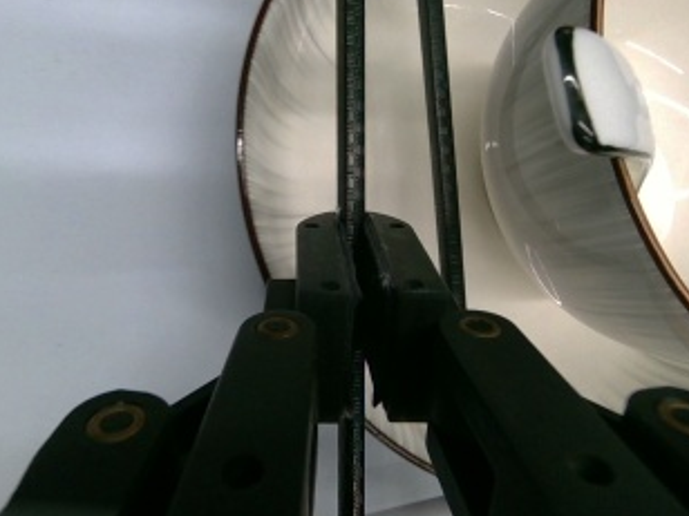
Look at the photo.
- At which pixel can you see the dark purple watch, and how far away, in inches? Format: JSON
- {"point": null, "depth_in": null}
- Where in the image do you see a bowl, and how far from the camera (in inches)? Format: JSON
- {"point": [558, 211], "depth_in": 4.1}
